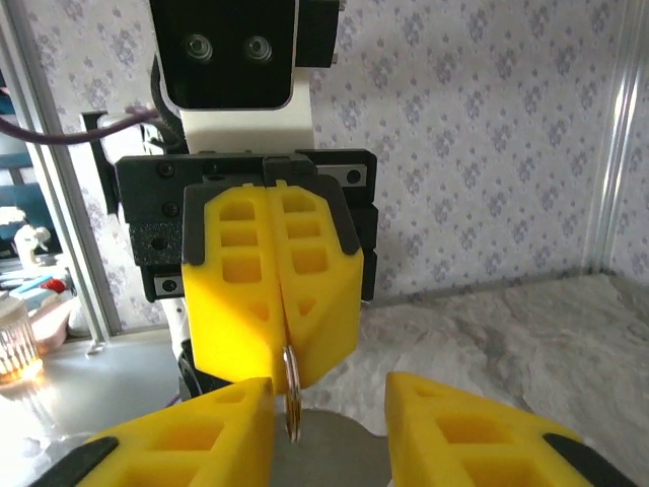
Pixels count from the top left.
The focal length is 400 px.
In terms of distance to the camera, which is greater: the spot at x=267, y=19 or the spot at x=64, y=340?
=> the spot at x=64, y=340
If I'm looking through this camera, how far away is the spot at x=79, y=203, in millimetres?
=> roughly 672 millimeters
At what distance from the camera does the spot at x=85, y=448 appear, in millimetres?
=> roughly 62 millimeters
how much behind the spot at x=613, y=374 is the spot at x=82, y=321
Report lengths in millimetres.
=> roughly 208 millimeters
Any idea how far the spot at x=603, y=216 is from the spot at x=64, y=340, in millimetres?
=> roughly 1100 millimeters
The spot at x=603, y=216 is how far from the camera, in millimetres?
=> roughly 821 millimeters
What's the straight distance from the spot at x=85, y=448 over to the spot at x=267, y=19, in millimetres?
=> roughly 119 millimeters
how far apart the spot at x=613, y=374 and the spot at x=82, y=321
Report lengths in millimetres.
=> roughly 885 millimeters
